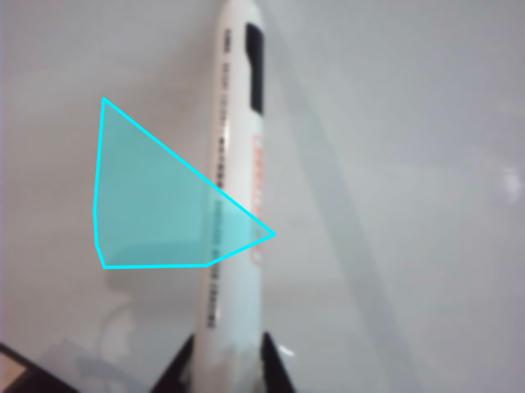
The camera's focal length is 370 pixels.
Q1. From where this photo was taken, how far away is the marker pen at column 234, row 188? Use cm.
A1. 9.5

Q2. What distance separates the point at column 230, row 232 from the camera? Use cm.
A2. 9.2

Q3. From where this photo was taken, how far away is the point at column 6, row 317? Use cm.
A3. 33.6

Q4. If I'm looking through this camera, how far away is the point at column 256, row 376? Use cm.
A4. 8.2

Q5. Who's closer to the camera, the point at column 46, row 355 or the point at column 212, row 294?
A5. point at column 212, row 294

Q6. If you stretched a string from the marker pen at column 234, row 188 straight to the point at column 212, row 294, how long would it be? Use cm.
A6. 2.7

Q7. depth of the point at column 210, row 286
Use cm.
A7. 8.8

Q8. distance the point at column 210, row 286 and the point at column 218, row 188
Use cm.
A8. 2.4

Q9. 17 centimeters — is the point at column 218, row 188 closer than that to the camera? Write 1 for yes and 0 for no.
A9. 1

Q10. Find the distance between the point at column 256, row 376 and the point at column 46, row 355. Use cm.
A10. 33.3

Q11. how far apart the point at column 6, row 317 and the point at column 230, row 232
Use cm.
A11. 34.7

